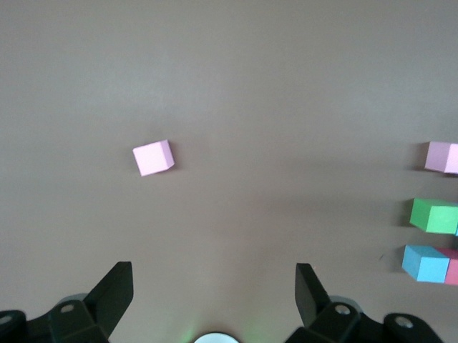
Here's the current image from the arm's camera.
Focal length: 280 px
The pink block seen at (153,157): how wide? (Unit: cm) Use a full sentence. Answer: The real width of the pink block seen at (153,157) is roughly 7.6 cm.
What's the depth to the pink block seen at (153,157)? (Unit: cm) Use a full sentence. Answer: Seen from the camera, the pink block seen at (153,157) lies at a depth of 58.4 cm.
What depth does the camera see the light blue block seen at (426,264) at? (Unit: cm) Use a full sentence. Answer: Relative to the camera, the light blue block seen at (426,264) sits at a depth of 60.3 cm.
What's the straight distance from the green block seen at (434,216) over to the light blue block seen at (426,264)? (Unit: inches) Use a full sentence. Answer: distance from the green block seen at (434,216) to the light blue block seen at (426,264) is roughly 4.4 in
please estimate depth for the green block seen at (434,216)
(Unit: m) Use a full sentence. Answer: The depth of the green block seen at (434,216) is 0.581 m.
